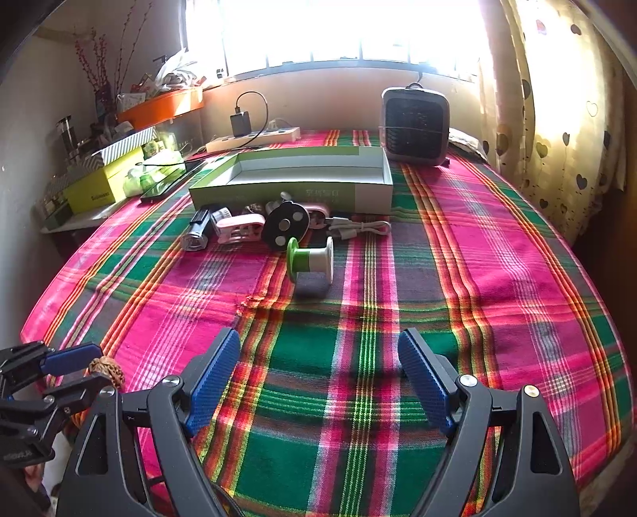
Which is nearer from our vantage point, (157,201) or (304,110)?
(157,201)

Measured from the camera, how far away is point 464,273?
0.18 meters

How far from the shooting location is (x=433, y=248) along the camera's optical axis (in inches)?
7.97

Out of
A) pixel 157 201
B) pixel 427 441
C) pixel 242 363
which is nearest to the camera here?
pixel 427 441

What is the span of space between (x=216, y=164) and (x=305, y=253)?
407 millimetres

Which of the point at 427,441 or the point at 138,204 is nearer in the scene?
the point at 427,441

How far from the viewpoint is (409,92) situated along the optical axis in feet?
0.96

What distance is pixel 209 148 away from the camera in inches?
22.47

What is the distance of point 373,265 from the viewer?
0.19 m

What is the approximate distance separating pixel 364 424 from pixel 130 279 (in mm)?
252

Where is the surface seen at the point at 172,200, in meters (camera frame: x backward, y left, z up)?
(-0.343, 0.237, 0.109)

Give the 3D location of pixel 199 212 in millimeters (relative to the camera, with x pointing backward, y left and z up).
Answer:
(-247, 131, 60)

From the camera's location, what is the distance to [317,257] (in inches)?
6.59

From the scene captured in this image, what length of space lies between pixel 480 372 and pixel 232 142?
0.67 m

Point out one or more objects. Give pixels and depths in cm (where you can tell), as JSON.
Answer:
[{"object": "green-and-white box", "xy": [295, 179]}, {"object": "small dark heater", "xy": [415, 125], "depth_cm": 31.7}, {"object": "curtain", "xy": [557, 119]}, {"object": "green-and-white spool", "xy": [311, 260], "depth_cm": 16.8}, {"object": "pink clip", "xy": [239, 228], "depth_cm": 22.0}, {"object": "white cable", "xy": [360, 228]}]

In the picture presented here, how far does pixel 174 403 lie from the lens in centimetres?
6.0

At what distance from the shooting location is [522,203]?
0.27 meters

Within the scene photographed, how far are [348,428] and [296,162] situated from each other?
1.194 ft
